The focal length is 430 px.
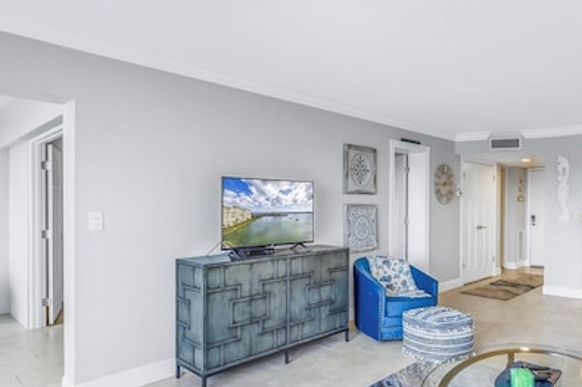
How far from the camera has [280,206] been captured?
383cm

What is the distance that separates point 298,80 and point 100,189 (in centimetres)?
179

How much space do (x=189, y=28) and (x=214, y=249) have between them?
65.8 inches

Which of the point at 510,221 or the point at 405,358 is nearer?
the point at 405,358

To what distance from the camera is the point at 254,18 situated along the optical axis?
2652 millimetres

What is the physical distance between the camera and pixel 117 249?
316cm

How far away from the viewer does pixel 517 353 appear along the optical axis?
243cm

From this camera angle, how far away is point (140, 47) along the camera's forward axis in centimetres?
320

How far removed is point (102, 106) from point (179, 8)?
0.96 meters

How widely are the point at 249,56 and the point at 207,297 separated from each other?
5.78 ft

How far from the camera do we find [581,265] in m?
5.59

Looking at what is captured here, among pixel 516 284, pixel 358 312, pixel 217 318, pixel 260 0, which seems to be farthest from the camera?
pixel 516 284

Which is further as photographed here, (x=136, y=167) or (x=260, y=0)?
(x=136, y=167)

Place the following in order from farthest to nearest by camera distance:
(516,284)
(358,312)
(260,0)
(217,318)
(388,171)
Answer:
1. (516,284)
2. (388,171)
3. (358,312)
4. (217,318)
5. (260,0)

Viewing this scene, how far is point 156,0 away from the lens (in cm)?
251

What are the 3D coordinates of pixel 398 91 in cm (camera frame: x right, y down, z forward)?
(104, -96, 414)

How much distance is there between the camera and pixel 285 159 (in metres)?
4.18

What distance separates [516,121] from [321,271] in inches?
137

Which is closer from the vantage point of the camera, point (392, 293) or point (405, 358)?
point (405, 358)

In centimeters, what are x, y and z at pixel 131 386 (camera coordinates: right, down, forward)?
(-113, 139, 315)

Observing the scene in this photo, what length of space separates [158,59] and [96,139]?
2.40 ft

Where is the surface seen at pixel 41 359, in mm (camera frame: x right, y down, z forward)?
(-2067, 1415, 3799)

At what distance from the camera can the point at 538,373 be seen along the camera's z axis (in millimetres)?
2117
